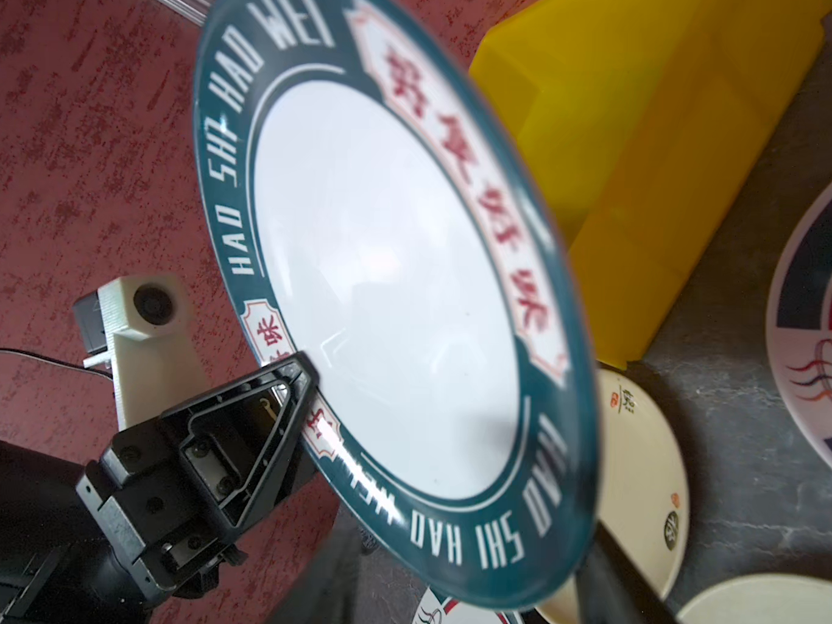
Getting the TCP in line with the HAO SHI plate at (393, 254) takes 2 centimeters to the left and 5 centimeters up.
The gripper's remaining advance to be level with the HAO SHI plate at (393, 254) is 5 centimeters.
